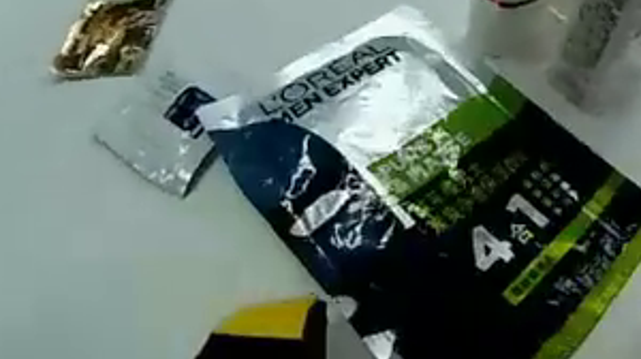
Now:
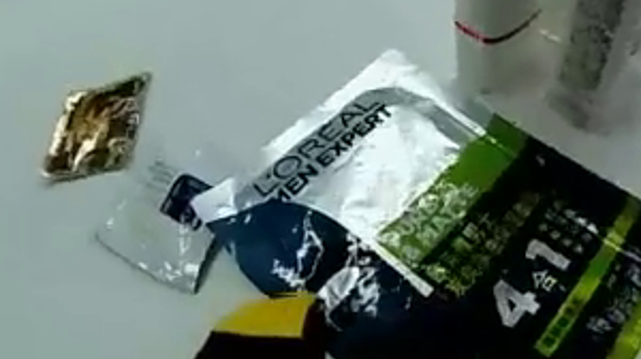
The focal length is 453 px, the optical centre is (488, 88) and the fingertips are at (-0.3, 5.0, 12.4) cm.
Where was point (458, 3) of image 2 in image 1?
out of view
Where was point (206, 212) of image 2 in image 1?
[209, 121]
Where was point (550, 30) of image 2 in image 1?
[559, 10]
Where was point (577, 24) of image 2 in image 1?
[587, 2]
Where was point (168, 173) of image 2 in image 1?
[177, 83]
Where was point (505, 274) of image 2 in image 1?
[485, 220]
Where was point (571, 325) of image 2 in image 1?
[540, 279]
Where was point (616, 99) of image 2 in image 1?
[612, 81]
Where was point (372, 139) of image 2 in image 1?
[379, 79]
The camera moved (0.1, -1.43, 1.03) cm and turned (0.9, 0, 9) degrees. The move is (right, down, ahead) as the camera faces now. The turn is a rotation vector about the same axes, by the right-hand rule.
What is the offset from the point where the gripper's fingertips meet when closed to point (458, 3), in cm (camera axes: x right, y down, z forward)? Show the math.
Same point in image 1: out of view, so can't triangulate
Estimated depth ≈ 18.4 cm
Right of the camera = (x − centre x) × depth ÷ focal length = (458 − 488) × 18.4 ÷ 453 = -1.2 cm
Down from the camera = (y − centre y) × depth ÷ focal length = (3 − 88) × 18.4 ÷ 453 = -3.5 cm
Offset = (right, down, depth) − fingertips = (-1.2, -3.5, 18.4) − (-0.3, 5.0, 12.4) = (-0.9, -8.5, 6.0) cm
Would the fingertips close on that exact spot? no
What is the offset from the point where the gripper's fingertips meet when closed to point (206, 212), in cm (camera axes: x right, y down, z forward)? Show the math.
Same point in image 1: (209, 121)
Lens distortion: too large to triangulate
Estimated depth ≈ 15.0 cm
Right of the camera ≈ -11.3 cm
Down from the camera ≈ 5.0 cm
Offset = (right, down, depth) − fingertips = (-11.3, 5.0, 15.0) − (-0.3, 5.0, 12.4) = (-11.0, 0.0, 2.6) cm
Would the fingertips close on that exact spot? no
